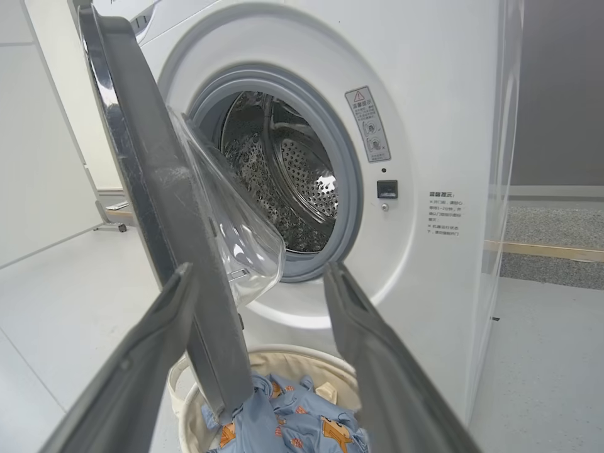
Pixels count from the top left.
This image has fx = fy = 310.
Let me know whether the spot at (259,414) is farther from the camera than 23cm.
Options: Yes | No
Yes
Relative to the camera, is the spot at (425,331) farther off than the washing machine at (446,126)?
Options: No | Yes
Yes
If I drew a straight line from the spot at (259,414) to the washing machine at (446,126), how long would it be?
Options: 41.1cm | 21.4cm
41.1cm
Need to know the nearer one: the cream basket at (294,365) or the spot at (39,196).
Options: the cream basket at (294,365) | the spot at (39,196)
the cream basket at (294,365)
